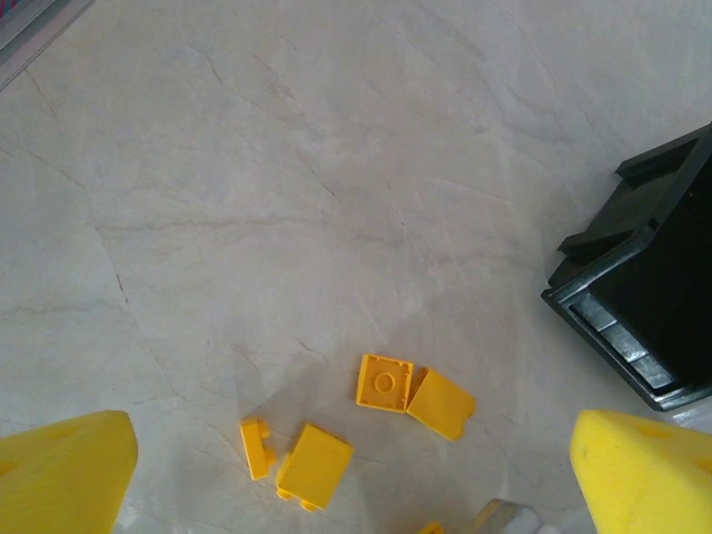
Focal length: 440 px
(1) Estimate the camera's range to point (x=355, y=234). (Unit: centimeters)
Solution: approx. 29.6 cm
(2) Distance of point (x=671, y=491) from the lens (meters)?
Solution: approx. 0.066 m
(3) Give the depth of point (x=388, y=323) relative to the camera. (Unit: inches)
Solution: approx. 11.5 in
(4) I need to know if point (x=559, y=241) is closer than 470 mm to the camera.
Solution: yes
